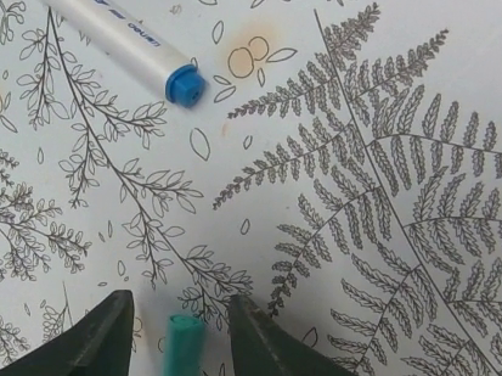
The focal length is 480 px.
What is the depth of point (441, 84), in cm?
12.5
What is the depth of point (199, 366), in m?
0.161
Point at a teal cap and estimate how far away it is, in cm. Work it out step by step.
Location: (185, 338)
Edges: (163, 363), (198, 368)
Size in the image = sqrt((198 - 163)**2 + (368 - 363)**2) = 35 px
Real size ~ 1.2 cm
Depth = focal length * real size / size in the image = 480 * 1.2 / 35 = 16.5 cm
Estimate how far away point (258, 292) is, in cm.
15.1
